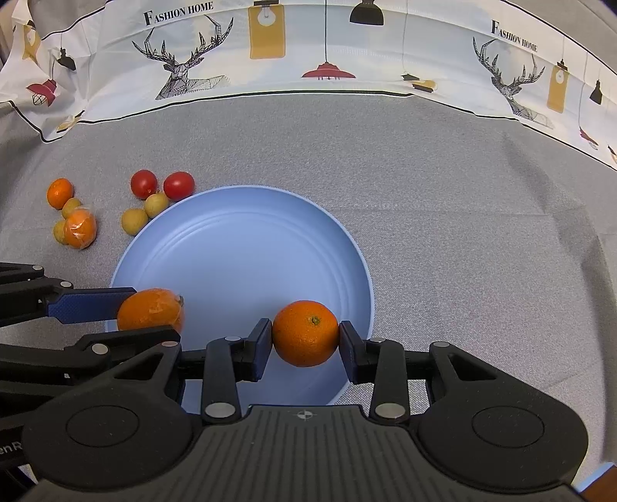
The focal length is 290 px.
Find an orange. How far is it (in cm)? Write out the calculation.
Location: (305, 330)
Edges: (303, 300), (307, 366)
Span in pixels = sqrt((307 - 303)**2 + (366 - 300)**2) = 66 px
Real span ~ 3.4 cm
Distance from the camera = focal length * real span / span in pixels = 290 * 3.4 / 66 = 14.9 cm
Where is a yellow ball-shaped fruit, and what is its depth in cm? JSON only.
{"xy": [134, 220], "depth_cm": 23.9}
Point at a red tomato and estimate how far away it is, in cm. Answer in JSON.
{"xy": [178, 185], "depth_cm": 25.9}
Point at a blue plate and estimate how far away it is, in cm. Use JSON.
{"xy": [241, 251], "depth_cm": 23.7}
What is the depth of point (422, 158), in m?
0.300
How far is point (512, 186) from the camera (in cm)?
28.3
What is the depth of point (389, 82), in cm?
37.1
